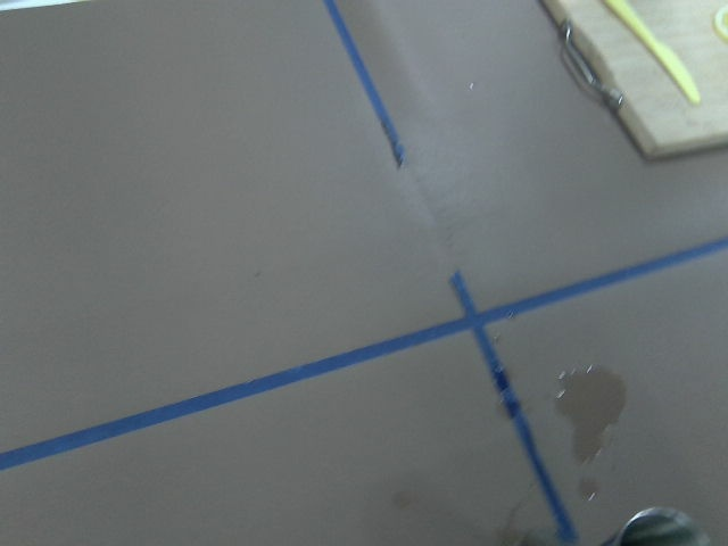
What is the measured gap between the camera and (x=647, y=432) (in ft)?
1.21

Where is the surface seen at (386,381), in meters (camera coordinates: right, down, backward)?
(0.015, 0.073, -0.363)

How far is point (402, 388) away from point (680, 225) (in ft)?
0.91

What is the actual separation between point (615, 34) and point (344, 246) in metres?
0.36

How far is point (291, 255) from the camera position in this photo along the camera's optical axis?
1.290ft

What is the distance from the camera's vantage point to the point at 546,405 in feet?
1.21

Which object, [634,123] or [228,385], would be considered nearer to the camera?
[228,385]

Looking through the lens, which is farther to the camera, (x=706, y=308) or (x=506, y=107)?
(x=506, y=107)

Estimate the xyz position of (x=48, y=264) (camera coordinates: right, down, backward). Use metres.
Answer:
(-0.222, -0.008, -0.370)

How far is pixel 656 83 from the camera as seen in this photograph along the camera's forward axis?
49.3 cm

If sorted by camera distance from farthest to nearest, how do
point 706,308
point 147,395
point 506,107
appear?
1. point 506,107
2. point 706,308
3. point 147,395

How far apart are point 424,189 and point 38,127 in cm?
30.8

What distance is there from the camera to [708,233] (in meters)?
0.44

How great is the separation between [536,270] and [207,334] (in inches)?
9.82

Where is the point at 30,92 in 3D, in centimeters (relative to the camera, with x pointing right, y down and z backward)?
(-27.0, -14.8, -42.5)

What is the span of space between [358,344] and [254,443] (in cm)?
9.5

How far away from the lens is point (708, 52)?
0.50 meters

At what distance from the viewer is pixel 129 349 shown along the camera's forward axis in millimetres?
353

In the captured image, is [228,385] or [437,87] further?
[437,87]

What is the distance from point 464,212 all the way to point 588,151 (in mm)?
135

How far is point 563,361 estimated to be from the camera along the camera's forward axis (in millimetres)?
383

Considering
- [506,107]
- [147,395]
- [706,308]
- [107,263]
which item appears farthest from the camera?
[506,107]

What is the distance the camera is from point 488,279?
40.3 cm
